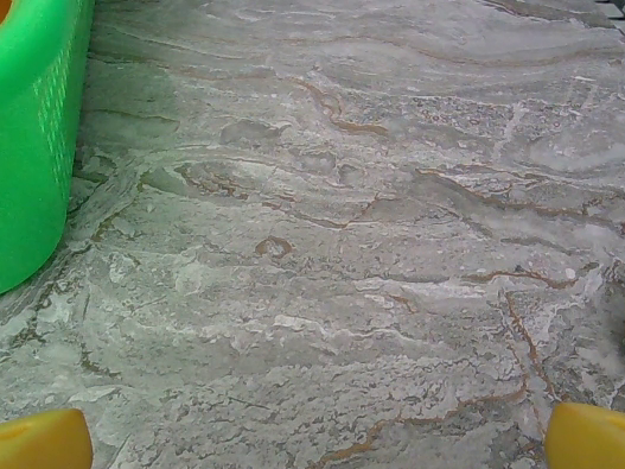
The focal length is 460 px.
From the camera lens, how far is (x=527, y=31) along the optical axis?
1.043 feet

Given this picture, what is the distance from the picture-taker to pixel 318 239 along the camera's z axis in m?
0.199

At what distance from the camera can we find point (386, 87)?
0.896ft

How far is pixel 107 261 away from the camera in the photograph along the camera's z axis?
19.0 cm

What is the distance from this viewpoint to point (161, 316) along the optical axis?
0.571 ft

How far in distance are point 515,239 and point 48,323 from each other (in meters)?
0.192

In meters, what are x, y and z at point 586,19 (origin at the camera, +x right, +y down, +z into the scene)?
(0.194, -0.152, 0.331)

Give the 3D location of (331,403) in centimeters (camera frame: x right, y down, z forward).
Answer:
(0.6, 5.7, 15.4)

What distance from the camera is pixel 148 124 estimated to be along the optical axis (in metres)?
0.249

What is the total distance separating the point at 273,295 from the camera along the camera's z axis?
18.1cm

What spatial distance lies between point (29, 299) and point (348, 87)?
0.196 meters

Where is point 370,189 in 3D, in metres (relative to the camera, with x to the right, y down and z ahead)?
(0.027, -0.021, 0.219)

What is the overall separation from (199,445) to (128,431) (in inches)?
0.95

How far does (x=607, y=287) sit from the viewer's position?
185 mm

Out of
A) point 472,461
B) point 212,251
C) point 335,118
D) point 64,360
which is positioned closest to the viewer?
point 472,461

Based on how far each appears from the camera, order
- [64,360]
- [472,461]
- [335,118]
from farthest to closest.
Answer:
[335,118]
[64,360]
[472,461]

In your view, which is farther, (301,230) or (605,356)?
(301,230)

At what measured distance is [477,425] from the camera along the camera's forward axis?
149 millimetres

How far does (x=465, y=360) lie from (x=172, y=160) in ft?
0.533

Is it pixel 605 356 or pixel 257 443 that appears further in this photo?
pixel 605 356

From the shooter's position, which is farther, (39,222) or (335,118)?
(335,118)

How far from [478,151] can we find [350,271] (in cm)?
10.2

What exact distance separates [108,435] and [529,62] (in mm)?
304
